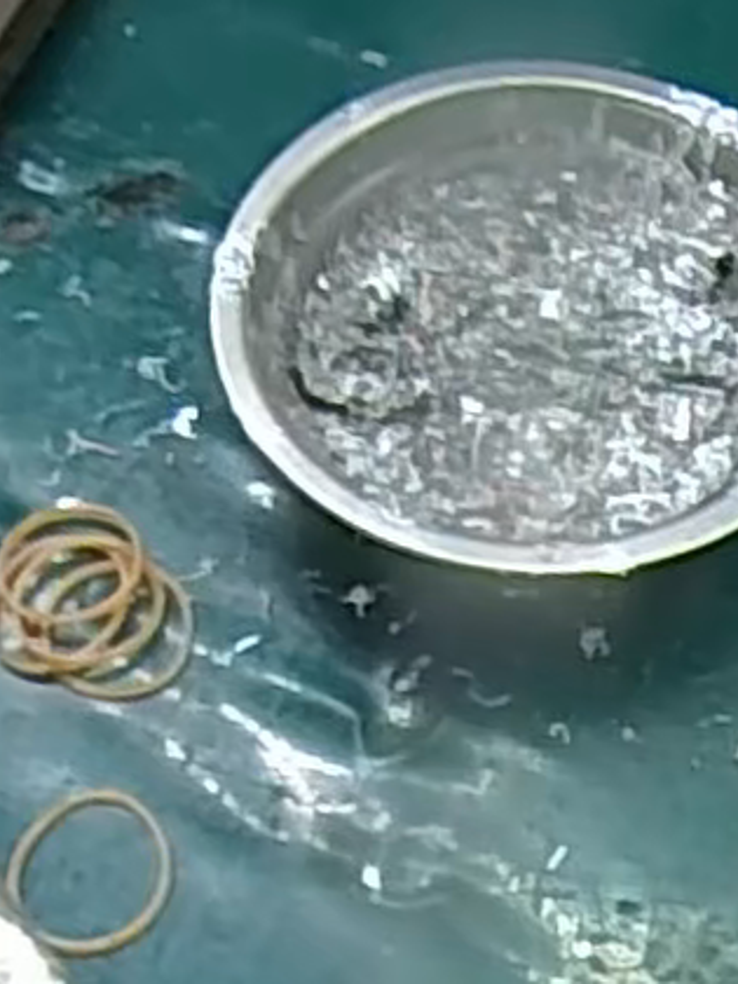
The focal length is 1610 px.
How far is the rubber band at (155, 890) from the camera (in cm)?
29.4
